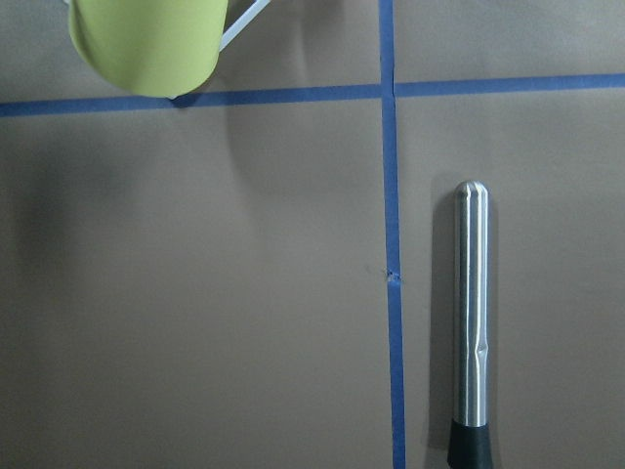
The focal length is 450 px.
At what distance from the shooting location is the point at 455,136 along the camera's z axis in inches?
12.90

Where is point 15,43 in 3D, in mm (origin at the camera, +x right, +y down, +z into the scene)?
(-211, -137, 320)

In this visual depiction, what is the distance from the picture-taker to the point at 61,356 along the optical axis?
1.116 ft

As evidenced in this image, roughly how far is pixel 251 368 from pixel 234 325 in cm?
3.5

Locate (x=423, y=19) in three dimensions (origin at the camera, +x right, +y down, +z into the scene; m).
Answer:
(0.078, -0.154, 0.320)

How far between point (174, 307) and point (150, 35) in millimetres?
200

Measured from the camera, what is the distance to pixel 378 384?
13.53 inches

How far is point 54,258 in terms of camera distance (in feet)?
1.095

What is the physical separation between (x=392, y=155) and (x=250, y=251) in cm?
12.4

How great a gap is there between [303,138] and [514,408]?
25.9 cm

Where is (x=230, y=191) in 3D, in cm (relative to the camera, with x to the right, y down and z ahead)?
(-6.0, -3.3, 33.0)

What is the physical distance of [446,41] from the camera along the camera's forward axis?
32.2cm

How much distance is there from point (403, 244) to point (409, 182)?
0.046 m

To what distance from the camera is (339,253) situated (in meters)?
0.335

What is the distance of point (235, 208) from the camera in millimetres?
331

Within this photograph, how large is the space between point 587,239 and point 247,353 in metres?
0.265

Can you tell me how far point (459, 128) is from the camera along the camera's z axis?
327mm

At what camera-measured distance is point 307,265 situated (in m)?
0.335
